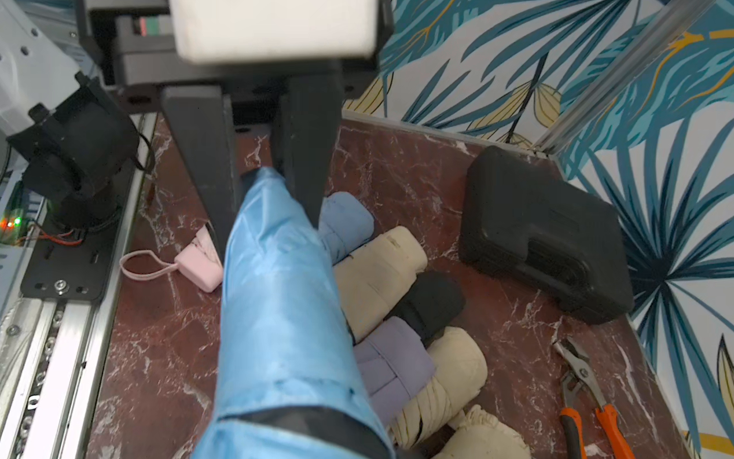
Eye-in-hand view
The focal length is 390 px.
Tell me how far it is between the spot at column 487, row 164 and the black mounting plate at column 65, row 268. 0.559 metres.
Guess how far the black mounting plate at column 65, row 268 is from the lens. 0.353 metres.
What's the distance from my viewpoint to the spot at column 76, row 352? 0.329 metres.
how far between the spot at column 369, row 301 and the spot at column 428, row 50 0.448 metres.
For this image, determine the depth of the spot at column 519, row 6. 0.636 metres.
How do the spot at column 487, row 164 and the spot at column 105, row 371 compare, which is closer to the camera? The spot at column 105, row 371.
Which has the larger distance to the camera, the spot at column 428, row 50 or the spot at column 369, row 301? The spot at column 428, row 50.
